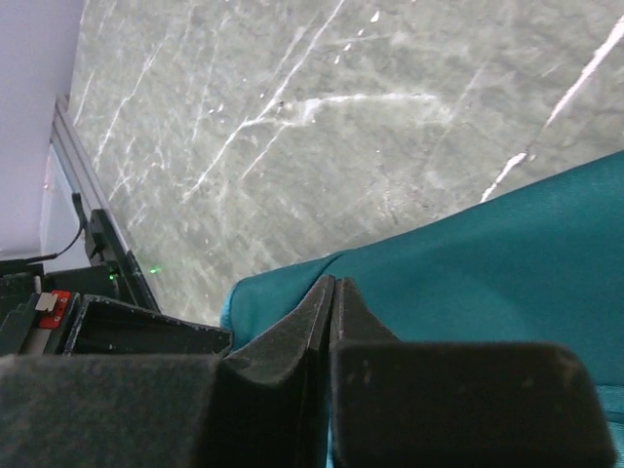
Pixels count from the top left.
Find the distance between the spot at pixel 543,297 and the camera. Answer in a sentence.
It's 142 millimeters away.
The spot at pixel 248,225 and the spot at pixel 593,320: which of them is farther from the lens? Answer in a sentence.
The spot at pixel 248,225 is further.
Camera distance of the spot at pixel 150,256? Tell me briefly.
424 millimeters or so.
Of the spot at pixel 342,170 and the spot at pixel 97,286, which sits deeper in the scene? Answer in a sentence.
That's the spot at pixel 97,286.
Camera distance of the spot at pixel 538,426? Answer in a sentence.
It's 28 millimeters away.
